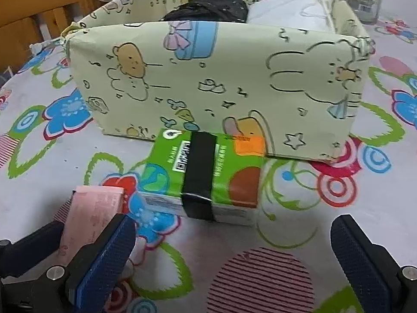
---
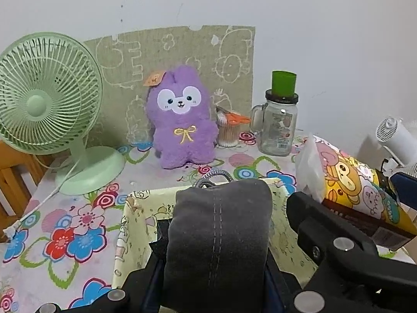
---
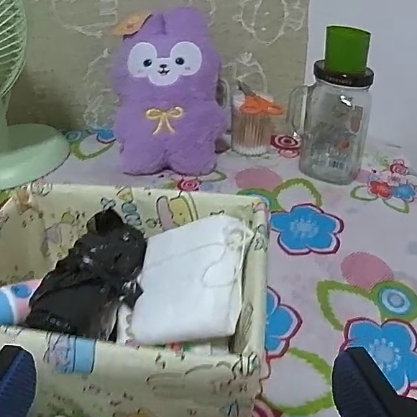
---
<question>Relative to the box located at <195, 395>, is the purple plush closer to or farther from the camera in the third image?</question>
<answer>farther</answer>
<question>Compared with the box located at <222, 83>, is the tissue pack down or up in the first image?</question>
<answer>down</answer>
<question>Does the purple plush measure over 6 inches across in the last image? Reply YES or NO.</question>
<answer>NO</answer>
